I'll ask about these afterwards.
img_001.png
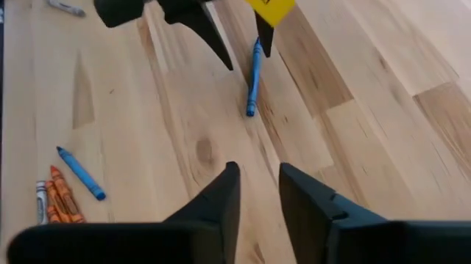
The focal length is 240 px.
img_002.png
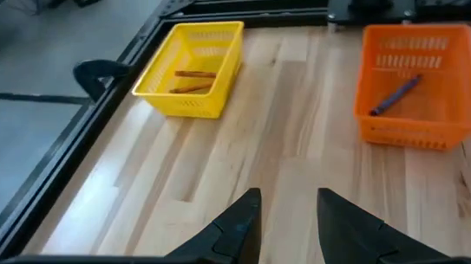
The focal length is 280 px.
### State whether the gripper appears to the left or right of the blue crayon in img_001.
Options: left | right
right

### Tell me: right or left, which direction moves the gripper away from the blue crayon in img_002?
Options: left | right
left

